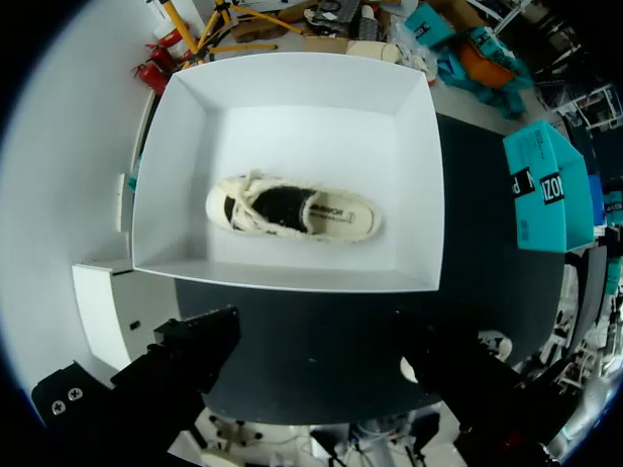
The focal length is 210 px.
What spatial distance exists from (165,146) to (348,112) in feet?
1.04

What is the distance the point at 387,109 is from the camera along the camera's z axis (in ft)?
1.07

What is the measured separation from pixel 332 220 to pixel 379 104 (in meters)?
0.23

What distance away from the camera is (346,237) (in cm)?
31.1

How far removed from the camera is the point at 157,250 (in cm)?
25.5

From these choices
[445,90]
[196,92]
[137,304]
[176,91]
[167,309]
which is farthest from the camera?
[445,90]

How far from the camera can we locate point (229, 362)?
342mm

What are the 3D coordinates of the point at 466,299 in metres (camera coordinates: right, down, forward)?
(0.322, 0.136, 0.342)

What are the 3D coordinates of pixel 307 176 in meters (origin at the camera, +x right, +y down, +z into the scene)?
(-0.007, -0.094, 0.344)

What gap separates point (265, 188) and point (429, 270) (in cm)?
23.1

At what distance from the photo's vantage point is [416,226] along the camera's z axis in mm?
270

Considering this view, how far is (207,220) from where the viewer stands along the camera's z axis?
1.128 feet

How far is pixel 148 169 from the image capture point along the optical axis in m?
0.22

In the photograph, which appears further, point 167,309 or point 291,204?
point 167,309

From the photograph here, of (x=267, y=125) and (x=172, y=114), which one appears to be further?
(x=267, y=125)

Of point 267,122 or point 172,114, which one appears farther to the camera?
point 267,122

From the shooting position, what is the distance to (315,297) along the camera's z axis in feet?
1.12

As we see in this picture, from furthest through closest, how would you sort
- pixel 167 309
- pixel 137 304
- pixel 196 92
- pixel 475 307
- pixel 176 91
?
pixel 167 309 → pixel 137 304 → pixel 475 307 → pixel 196 92 → pixel 176 91

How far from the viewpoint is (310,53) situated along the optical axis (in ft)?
0.68

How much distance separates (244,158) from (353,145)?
19.1cm

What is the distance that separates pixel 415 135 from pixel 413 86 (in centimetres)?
8.4

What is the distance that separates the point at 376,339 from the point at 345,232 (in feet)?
0.67

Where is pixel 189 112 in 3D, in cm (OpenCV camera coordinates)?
(-21.4, -21.1, 28.4)
